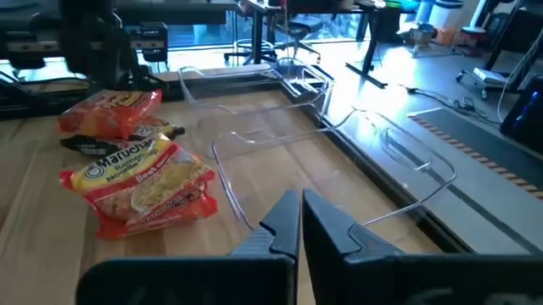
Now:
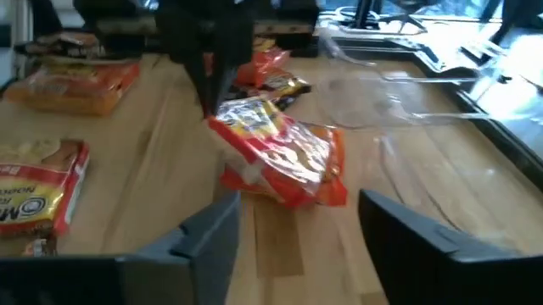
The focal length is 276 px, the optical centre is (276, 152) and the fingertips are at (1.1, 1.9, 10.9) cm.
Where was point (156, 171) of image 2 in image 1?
[16, 244]
